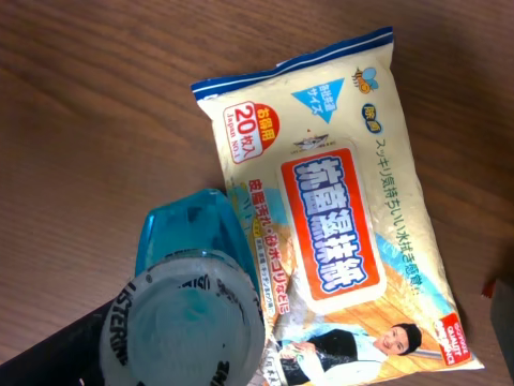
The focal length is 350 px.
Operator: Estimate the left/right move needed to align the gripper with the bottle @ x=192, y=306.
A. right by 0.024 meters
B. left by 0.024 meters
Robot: B
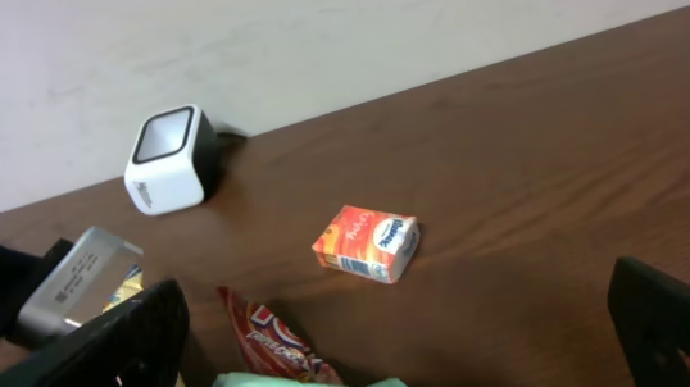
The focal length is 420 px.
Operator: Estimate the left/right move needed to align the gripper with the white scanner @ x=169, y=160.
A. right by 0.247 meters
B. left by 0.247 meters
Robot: B
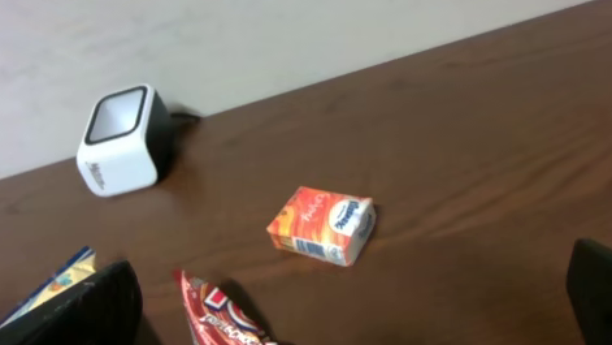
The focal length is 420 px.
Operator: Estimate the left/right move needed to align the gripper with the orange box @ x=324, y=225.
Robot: Left by 0.014 meters.
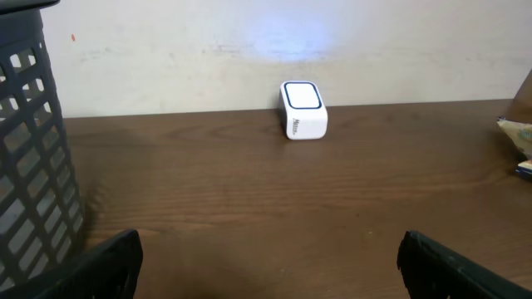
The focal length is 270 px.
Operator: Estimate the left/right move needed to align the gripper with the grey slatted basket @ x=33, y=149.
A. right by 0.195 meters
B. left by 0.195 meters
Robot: B
